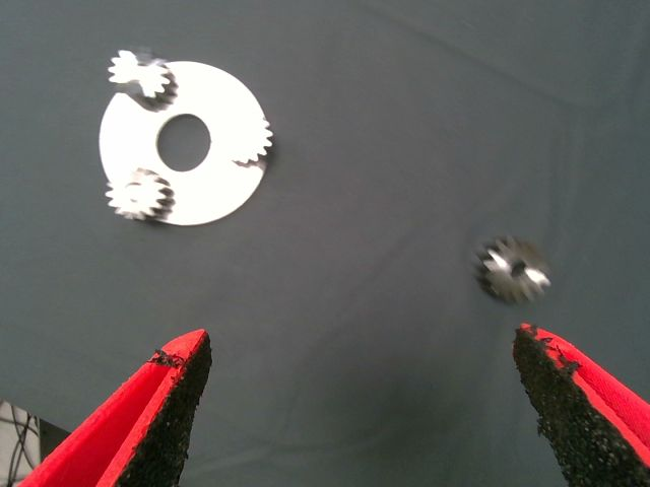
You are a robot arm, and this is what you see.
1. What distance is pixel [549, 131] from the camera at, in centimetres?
35
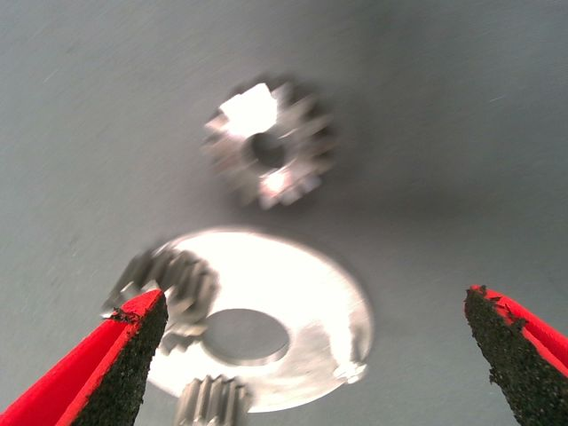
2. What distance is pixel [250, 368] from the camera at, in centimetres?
20
